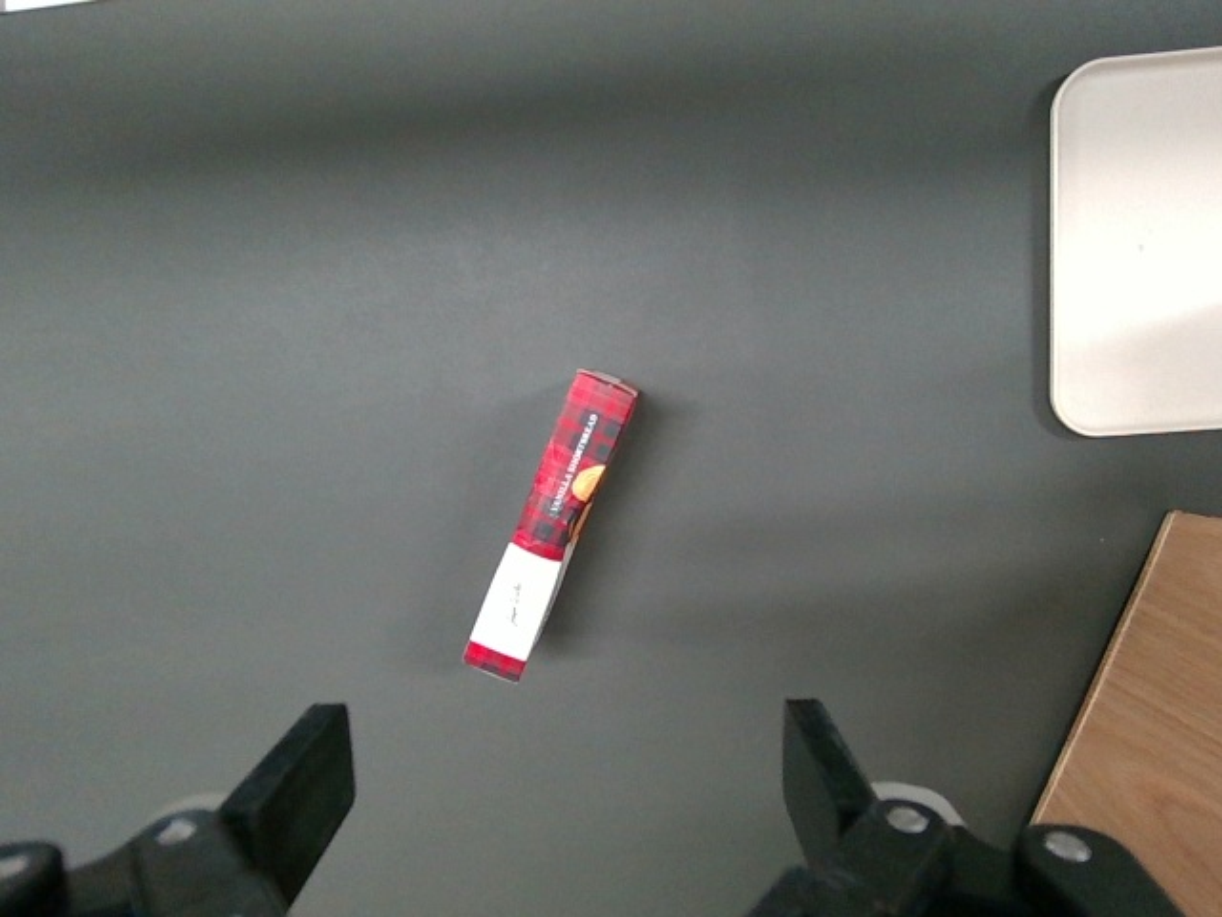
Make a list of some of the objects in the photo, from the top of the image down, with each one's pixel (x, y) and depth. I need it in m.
1. white plastic tray: [1137, 176]; 0.520 m
2. red plaid box: [518, 602]; 0.487 m
3. brown wooden board: [1140, 763]; 0.503 m

